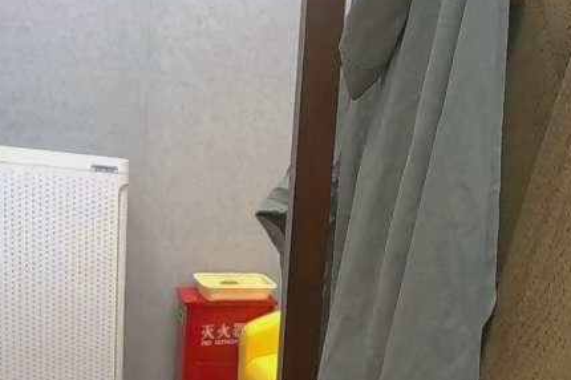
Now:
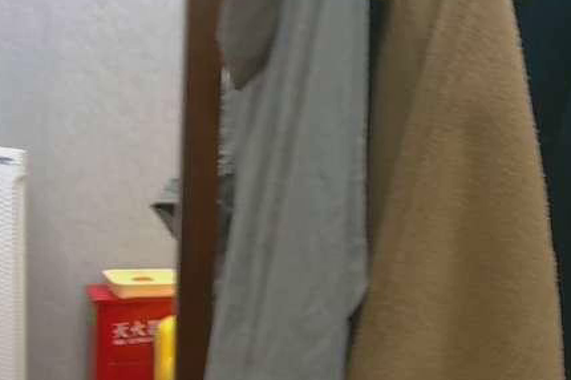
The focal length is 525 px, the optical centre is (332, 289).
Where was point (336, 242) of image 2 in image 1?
[473, 255]
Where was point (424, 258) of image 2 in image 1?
[563, 272]
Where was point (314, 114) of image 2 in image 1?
[451, 123]
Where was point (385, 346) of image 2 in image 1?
[518, 363]
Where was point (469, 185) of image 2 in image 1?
out of view
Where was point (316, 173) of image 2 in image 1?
[453, 183]
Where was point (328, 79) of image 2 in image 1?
[468, 86]
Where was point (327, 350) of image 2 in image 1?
[460, 365]
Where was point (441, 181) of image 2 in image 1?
out of view
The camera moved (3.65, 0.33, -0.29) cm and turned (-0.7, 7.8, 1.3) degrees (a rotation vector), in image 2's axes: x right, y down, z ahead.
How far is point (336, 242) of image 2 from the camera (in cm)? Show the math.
In image 1: (473, 255)
Lens distortion: small
Without the rotation = (473, 255) rotated by (0.7, -7.8, -1.3) degrees = (398, 247)
Disparity in x = 398 − 336 = 62 px
Pixels from centre = 398 − 332 = 66 px
Depth = (focal length × move right − pixels from centre × move ahead) / disparity = (525 × 3.65 − 66 × (-0.29)) / 62 = (1916.25 − (-19.14)) / 62 = 1935.39 / 62 = 31.2 cm
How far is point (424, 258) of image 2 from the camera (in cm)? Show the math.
In image 1: (563, 272)
Lens distortion: small
Without the rotation = (563, 272) rotated by (0.7, -7.8, -1.3) degrees = (482, 262)
Disparity in x = 482 − 424 = 58 px
Pixels from centre = 482 − 332 = 150 px
Depth = (focal length × move right − pixels from centre × move ahead) / disparity = (525 × 3.65 − 150 × (-0.29)) / 58 = (1916.25 − (-43.5)) / 58 = 1959.75 / 58 = 33.8 cm
